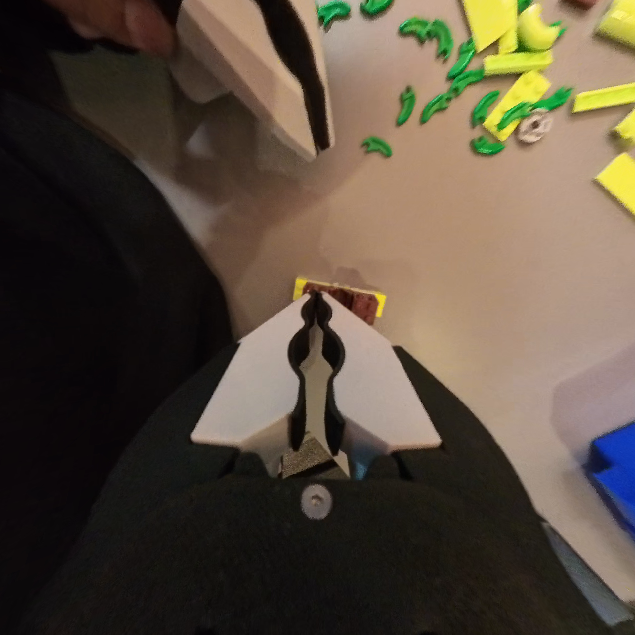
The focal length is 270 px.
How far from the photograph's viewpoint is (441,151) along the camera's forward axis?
164 millimetres

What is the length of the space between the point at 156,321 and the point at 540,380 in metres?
0.283

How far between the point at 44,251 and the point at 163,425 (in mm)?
126

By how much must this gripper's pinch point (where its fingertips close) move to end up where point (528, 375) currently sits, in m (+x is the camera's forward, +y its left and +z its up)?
(0.055, -0.164, -0.060)

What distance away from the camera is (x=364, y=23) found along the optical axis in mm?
147

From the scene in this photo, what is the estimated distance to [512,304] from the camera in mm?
191

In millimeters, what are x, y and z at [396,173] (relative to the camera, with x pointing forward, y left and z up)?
(170, -51, 92)

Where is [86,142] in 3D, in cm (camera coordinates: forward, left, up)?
(15.9, 13.8, 10.5)

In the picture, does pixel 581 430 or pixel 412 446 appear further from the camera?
pixel 581 430

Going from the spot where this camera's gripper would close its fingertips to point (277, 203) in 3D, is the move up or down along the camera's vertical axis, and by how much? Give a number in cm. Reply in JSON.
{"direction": "up", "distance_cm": 6.3}

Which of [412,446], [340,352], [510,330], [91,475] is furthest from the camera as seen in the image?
[510,330]

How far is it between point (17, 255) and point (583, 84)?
0.987 feet

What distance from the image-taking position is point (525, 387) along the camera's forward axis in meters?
0.211

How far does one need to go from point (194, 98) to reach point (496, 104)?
165mm

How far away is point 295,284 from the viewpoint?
7.45 inches

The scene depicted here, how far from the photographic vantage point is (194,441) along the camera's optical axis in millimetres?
64

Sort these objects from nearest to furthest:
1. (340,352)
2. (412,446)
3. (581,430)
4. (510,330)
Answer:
(412,446), (340,352), (510,330), (581,430)

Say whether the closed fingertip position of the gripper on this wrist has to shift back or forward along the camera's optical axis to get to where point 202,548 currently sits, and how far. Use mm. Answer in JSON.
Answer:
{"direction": "back", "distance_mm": 109}

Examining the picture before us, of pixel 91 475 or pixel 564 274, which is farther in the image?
pixel 564 274

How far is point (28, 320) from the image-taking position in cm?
11.6

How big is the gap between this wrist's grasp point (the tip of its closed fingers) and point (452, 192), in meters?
0.110

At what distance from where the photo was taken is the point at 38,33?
0.488 ft

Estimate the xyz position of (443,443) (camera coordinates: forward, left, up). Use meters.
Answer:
(0.064, -0.030, -0.030)

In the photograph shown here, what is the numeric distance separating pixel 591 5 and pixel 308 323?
0.702ft

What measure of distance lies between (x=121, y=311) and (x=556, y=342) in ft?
0.962

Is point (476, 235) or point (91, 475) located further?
point (476, 235)

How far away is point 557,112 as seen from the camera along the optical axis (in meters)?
0.153
